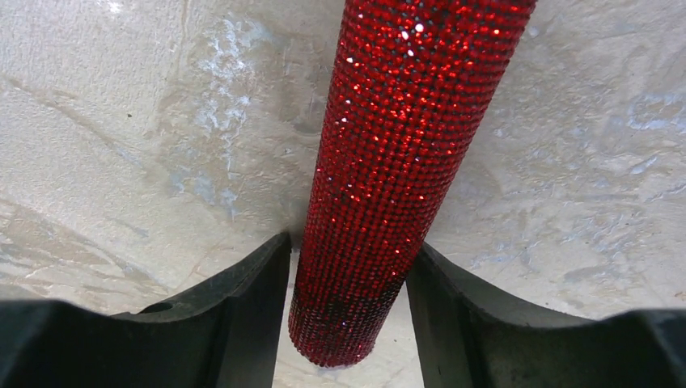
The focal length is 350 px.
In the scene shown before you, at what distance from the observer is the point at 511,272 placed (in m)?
0.16

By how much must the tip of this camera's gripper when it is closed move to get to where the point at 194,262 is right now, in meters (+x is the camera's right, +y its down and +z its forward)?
(-0.069, 0.003, 0.012)

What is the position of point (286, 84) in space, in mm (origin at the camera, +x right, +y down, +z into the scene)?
(-20, -36, 110)

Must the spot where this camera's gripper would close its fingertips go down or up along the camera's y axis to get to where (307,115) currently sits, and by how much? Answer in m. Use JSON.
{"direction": "up", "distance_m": 0.054}

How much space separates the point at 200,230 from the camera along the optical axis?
0.15m

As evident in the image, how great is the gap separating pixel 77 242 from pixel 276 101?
0.12m

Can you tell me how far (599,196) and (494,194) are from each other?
1.62 inches

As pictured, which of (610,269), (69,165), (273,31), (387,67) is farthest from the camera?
(610,269)

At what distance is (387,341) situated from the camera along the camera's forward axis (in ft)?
0.65

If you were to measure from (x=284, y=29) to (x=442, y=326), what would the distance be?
9.2cm

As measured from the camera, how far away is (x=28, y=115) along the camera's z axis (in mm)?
118

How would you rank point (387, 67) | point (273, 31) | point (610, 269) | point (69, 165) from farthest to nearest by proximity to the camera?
point (610, 269)
point (69, 165)
point (273, 31)
point (387, 67)

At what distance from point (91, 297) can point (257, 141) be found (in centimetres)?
13.5

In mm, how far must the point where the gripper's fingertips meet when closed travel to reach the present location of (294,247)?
23

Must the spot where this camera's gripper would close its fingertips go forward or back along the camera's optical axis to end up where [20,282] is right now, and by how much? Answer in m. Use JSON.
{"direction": "forward", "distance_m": 0.023}

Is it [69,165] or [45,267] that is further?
[45,267]

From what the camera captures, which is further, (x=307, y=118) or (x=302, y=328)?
(x=302, y=328)

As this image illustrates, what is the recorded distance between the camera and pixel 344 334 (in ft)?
0.43

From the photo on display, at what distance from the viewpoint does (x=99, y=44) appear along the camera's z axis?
0.340ft

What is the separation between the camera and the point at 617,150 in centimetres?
12.3

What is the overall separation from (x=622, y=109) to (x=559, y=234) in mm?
56

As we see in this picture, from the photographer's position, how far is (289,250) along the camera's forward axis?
0.14m

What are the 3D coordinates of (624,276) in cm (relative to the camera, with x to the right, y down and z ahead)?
(12.9, 3.7, 16.3)

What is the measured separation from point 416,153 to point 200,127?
0.08 metres

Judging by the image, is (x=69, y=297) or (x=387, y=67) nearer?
(x=387, y=67)

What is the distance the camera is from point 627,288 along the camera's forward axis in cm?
16.8

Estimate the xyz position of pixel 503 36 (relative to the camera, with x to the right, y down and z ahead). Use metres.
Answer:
(0.033, -0.035, 0.074)
